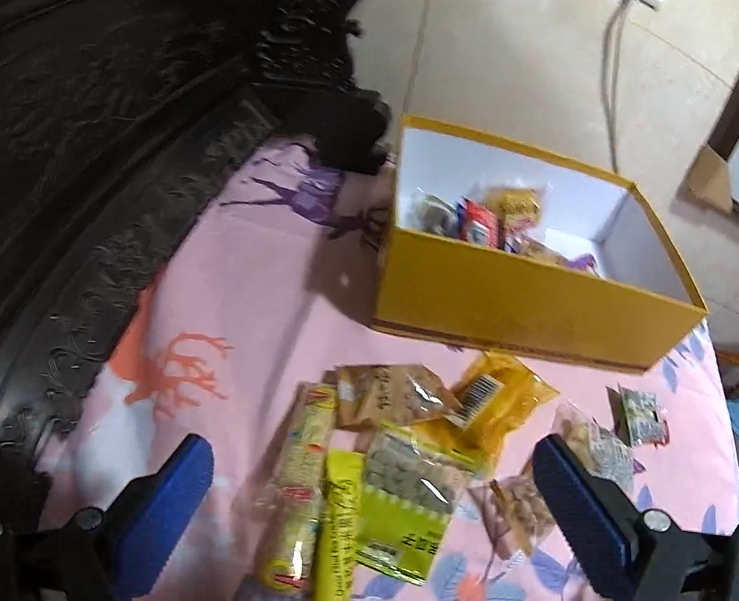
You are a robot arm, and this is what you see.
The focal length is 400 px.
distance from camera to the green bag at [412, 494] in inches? 10.0 in
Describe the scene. Several packaged snacks lie on a pink patterned bed sheet, next to an open yellow box with more packets inside. A dark carved wooden frame runs along the left, and a pale tiled floor is visible behind. Two blue-padded gripper fingers reach in from the bottom corners.
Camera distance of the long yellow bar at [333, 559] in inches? 8.3 in
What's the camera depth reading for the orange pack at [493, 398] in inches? 11.6 in
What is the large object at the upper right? It is an open yellow box with a white interior.
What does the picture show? A gripper is held over snack packets on a pink patterned sheet, beside an open box holding more of them.
